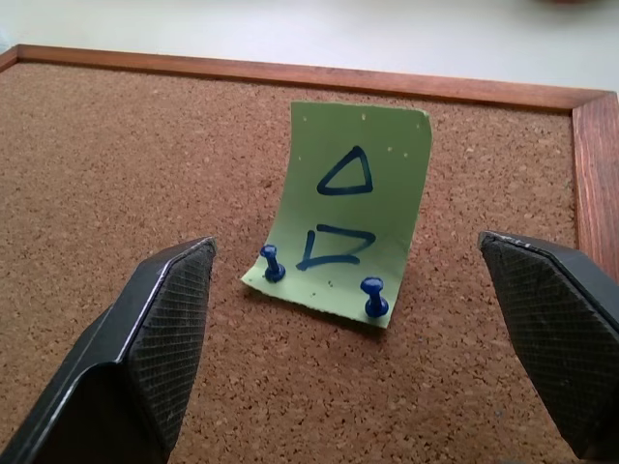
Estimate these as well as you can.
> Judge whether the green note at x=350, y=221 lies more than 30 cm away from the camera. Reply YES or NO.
NO
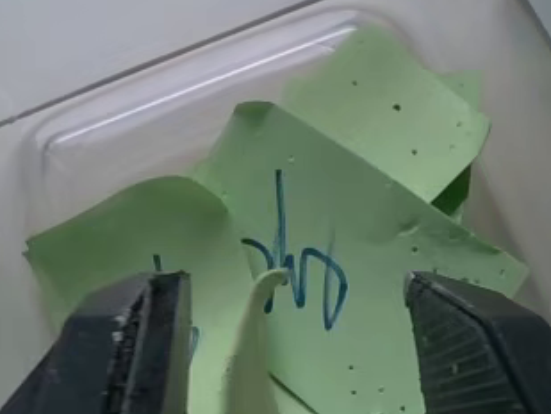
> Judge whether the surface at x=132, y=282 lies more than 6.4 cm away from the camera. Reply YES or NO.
YES
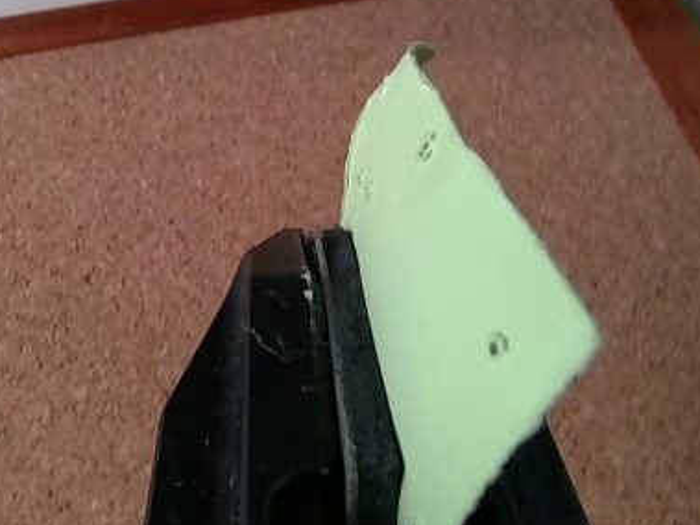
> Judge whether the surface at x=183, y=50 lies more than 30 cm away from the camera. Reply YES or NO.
NO
